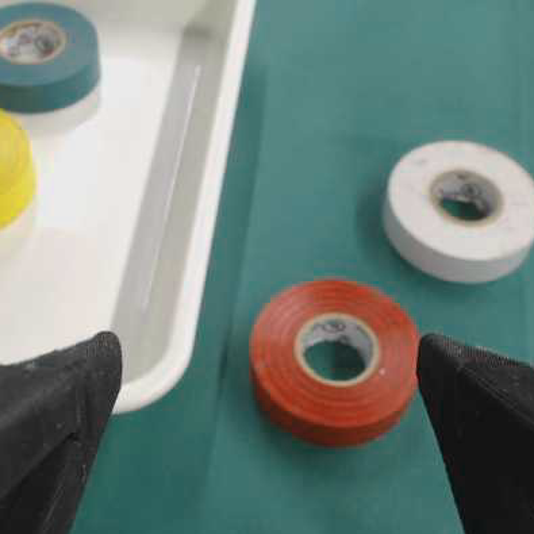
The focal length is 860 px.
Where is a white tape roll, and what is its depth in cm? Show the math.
Pixel: (442, 179)
Edges: (390, 176), (531, 246)
Size in pixels = √((531 − 390)² + (246 − 176)²) = 157 px
True size ≈ 7.5 cm
Distance from the camera = focal length × true size / size in pixels = 860 × 7.5 / 157 = 41.1 cm
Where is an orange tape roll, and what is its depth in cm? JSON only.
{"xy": [326, 411], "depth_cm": 34.6}
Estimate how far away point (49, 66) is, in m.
0.440
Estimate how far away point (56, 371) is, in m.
0.133
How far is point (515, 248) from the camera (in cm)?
40.1
